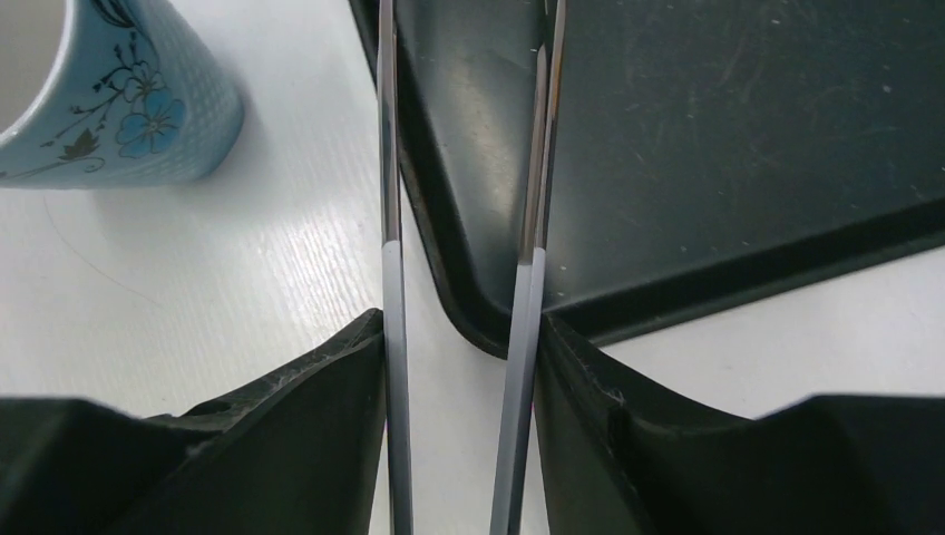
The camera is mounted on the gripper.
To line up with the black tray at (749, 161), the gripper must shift right.
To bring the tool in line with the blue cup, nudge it left.
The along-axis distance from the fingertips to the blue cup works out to 3.4 cm.
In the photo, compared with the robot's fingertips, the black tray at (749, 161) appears higher.
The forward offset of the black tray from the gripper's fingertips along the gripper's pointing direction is 8.3 cm.
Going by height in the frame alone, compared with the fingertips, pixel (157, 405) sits lower.
